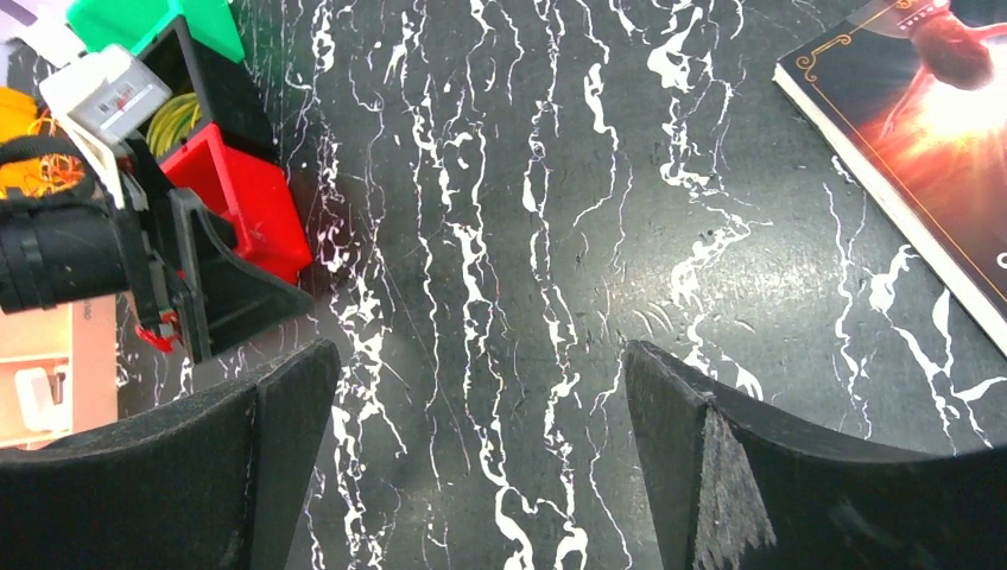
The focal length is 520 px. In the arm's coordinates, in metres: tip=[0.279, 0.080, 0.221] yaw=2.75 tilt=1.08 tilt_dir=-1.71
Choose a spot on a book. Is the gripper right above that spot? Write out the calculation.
Book: pixel (893, 82)
Going straight down, the gripper lands at: (623, 361)
Offset right in the picture ~ 0.160 m
Offset up in the picture ~ 0.150 m
Picture right, in the arm's axes = (cos(yaw), sin(yaw)) = (cos(2.75), sin(2.75)) = (-0.924, 0.382)
Picture up, in the arm's axes = (-sin(yaw), cos(yaw)) = (-0.382, -0.924)
Move = offset right * picture right + offset up * picture up = 0.160 * (-0.924, 0.382) + 0.150 * (-0.382, -0.924) = (-0.205, -0.077) m
Goal = tip + move = (0.279, 0.080) + (-0.205, -0.077) = (0.074, 0.003) m
Length of the move = sqrt((-0.205)**2 + (-0.077)**2) = 0.219 m
Lined up (within 0.02 m)? 0.219 >= 0.02, so no
